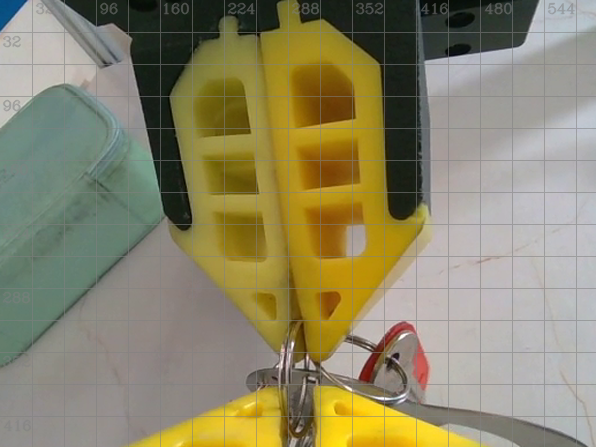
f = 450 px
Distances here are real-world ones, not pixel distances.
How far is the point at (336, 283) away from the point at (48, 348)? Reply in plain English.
407 millimetres or so.
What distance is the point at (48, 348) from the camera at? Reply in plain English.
The point at (48, 348) sits about 403 millimetres away.
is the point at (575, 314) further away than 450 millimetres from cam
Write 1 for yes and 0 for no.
0
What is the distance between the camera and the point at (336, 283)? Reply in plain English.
86 millimetres.
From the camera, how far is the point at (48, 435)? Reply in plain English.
Close to 343 millimetres.
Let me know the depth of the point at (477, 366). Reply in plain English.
The point at (477, 366) sits about 246 millimetres away.
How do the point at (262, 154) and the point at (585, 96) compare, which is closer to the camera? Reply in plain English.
the point at (262, 154)
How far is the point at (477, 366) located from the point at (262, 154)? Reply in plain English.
Around 213 millimetres.
